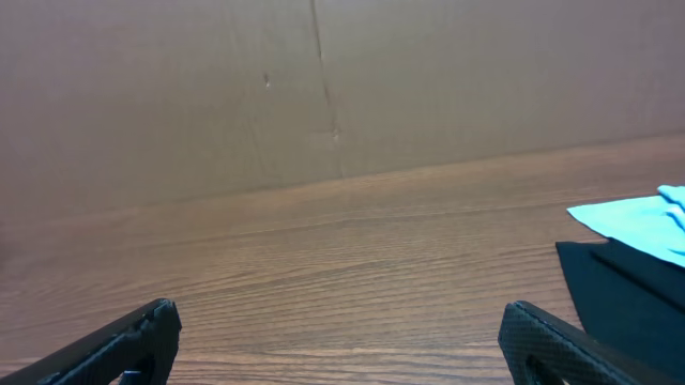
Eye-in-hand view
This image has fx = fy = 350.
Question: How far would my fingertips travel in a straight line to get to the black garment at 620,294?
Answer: roughly 317 millimetres

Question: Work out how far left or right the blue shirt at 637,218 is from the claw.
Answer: right by 325 millimetres

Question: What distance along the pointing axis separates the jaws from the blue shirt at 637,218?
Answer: roughly 261 millimetres

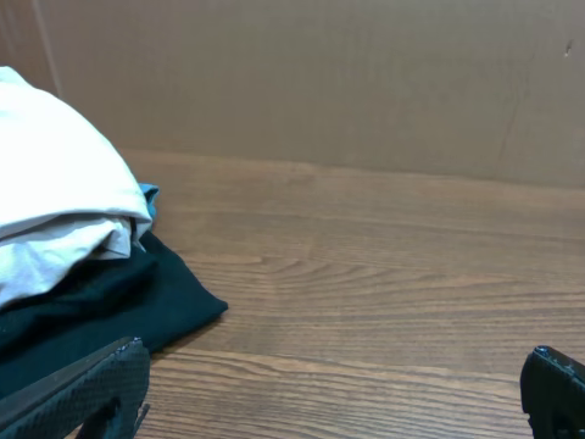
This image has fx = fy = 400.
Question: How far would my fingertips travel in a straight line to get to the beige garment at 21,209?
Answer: roughly 233 millimetres

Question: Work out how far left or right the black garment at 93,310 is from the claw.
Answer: left by 164 millimetres

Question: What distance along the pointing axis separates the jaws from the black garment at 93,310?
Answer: roughly 138 millimetres

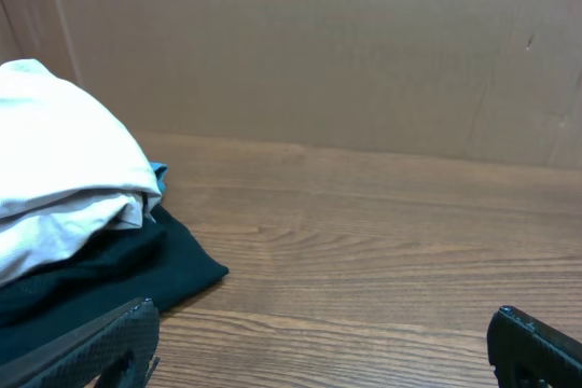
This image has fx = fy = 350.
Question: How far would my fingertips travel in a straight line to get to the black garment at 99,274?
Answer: roughly 231 millimetres

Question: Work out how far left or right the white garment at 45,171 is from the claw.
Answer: left by 193 millimetres

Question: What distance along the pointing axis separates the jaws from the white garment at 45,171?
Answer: roughly 149 millimetres

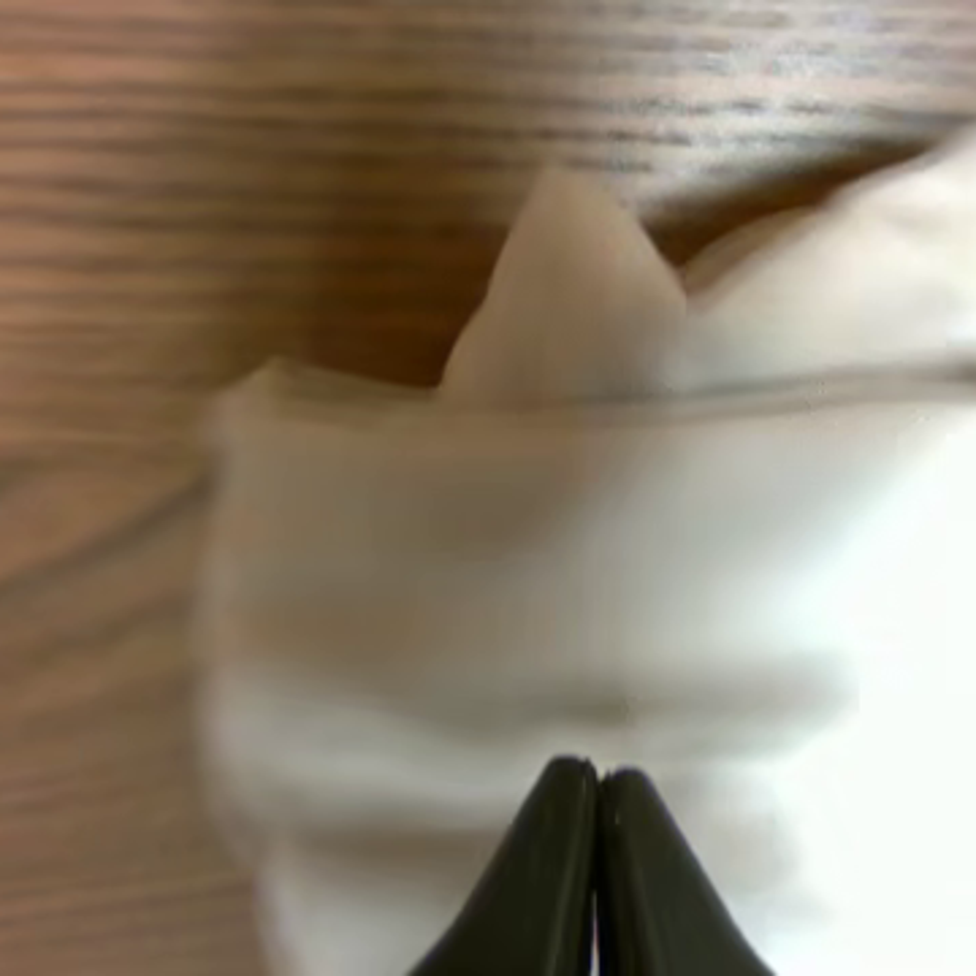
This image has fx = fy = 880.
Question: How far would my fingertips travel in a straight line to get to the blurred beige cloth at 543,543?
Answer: roughly 45 millimetres

